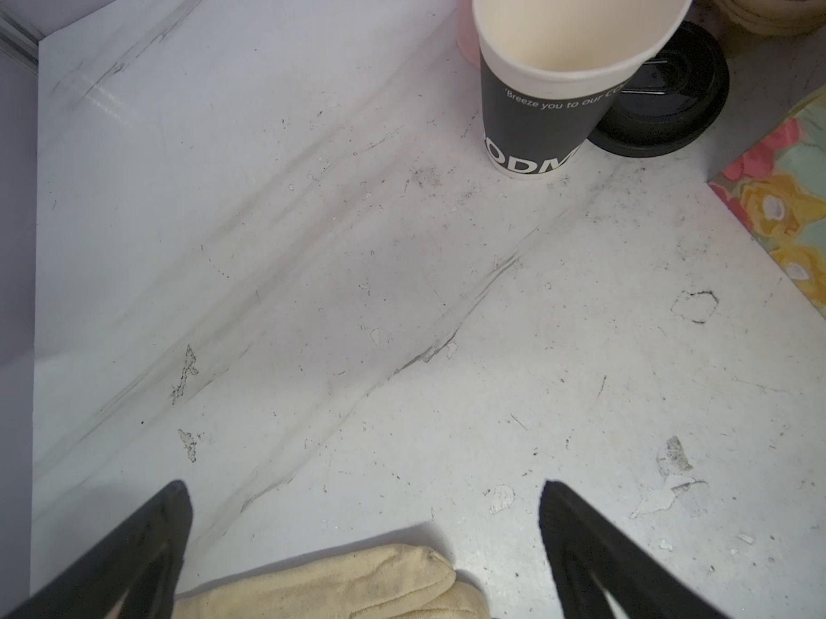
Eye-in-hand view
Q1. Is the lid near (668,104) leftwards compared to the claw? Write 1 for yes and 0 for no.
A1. 0

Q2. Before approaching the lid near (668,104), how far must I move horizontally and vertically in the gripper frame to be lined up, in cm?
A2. 19.5 cm right, then 9.5 cm up

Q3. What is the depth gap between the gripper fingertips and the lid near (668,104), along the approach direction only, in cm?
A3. About 18.8 cm

